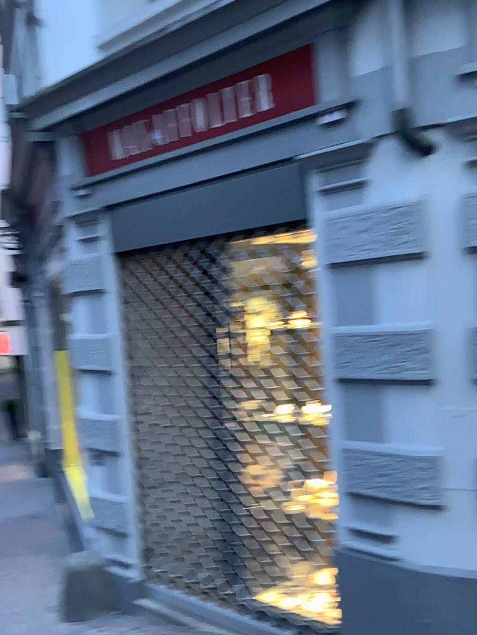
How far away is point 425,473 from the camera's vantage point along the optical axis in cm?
353

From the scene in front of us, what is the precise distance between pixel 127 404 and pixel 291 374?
1146mm

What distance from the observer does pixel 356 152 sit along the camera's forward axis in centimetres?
372

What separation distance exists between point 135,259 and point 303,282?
112 cm

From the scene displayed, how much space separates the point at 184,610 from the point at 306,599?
875 mm

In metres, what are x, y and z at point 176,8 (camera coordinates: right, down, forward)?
(-0.33, -1.67, 4.45)

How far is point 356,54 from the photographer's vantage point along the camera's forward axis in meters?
3.62

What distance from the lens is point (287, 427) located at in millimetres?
4409

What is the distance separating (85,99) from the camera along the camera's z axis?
4885mm

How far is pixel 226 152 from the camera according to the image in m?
4.20

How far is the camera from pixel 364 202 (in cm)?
366

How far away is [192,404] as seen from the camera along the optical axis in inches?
183

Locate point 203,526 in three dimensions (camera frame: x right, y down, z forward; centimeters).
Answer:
(-20, 122, 472)

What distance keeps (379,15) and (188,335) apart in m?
1.99

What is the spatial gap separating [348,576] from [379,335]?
1.18 metres

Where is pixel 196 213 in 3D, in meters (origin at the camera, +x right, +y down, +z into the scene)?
(-0.23, -0.57, 4.53)

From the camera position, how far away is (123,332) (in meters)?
4.91

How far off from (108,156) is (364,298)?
6.87ft
